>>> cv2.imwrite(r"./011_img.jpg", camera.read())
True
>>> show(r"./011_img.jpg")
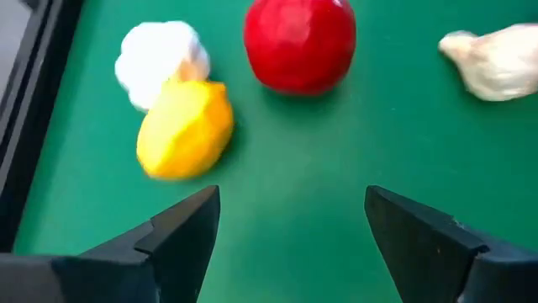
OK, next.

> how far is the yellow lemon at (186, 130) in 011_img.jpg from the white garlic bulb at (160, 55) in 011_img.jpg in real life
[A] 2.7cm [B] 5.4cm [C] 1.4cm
[B]
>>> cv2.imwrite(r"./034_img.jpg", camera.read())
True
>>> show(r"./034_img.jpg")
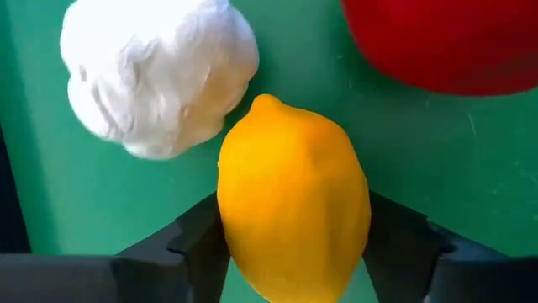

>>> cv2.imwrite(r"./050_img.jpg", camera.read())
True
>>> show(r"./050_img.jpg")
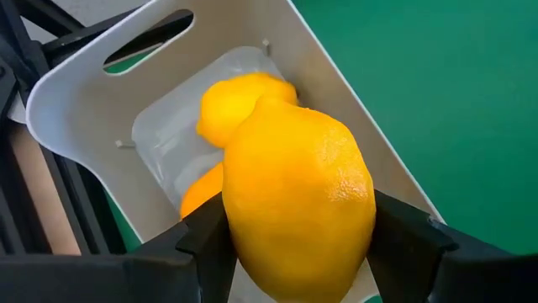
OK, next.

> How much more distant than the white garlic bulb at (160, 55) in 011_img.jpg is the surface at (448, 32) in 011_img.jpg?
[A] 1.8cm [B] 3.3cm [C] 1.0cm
[B]
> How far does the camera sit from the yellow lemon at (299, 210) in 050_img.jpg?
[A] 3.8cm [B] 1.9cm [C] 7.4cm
[C]
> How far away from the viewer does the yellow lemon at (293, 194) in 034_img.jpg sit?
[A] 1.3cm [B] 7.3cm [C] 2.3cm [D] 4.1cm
[B]
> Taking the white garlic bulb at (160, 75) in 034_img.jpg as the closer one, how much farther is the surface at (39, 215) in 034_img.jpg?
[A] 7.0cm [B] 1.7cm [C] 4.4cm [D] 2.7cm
[A]
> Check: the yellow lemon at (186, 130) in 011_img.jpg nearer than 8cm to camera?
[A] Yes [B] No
[B]
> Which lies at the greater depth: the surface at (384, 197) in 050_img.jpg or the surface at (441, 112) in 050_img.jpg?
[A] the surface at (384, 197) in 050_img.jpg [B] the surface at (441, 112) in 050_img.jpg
[B]
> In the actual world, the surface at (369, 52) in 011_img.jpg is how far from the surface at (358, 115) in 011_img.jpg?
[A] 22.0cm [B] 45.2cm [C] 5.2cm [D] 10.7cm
[C]
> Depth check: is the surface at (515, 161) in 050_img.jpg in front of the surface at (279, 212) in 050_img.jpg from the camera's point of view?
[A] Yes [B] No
[B]
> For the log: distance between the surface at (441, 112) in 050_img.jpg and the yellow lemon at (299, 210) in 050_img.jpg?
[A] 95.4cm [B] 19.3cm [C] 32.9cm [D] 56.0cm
[B]
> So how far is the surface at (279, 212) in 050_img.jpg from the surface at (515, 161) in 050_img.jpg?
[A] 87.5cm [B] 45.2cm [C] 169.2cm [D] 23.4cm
[D]
